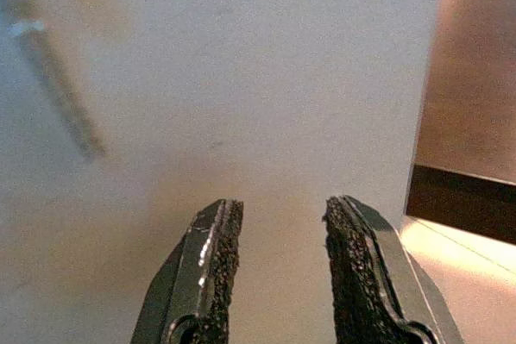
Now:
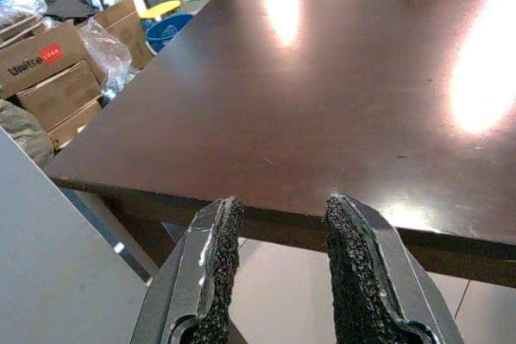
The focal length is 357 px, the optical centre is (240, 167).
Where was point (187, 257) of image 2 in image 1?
on the gripper
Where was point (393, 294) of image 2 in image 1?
on the gripper
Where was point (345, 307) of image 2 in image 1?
on the gripper
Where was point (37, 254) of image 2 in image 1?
hidden
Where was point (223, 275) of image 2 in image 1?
on the gripper
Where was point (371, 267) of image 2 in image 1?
on the gripper
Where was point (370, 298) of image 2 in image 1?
on the gripper
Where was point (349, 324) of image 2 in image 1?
on the gripper
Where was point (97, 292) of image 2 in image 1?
hidden
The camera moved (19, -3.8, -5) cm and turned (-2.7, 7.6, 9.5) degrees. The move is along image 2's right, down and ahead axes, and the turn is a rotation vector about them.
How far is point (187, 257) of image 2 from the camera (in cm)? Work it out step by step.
In image 1: it moves with the camera, so can't triangulate
Depth by eye ≈ 8.0 cm
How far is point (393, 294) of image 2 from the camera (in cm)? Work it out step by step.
In image 1: it moves with the camera, so can't triangulate
Depth by eye ≈ 6.9 cm
